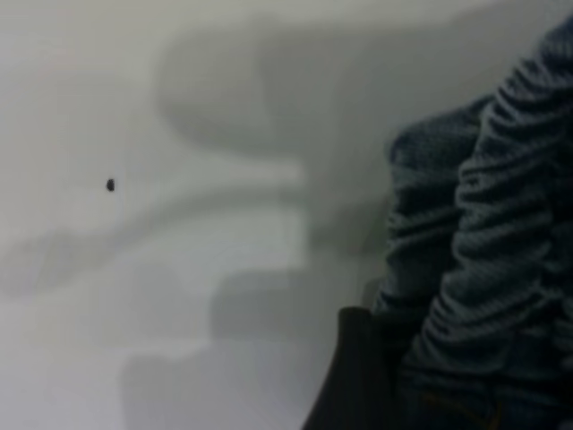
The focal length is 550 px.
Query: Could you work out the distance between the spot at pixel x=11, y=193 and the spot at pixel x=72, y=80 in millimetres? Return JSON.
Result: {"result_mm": 27}
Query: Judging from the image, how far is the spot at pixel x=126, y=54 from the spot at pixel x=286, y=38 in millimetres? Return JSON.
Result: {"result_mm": 33}
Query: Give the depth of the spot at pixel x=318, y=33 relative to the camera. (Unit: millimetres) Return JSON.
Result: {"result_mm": 114}
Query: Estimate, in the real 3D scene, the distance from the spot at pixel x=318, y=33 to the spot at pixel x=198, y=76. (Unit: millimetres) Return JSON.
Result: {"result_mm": 26}
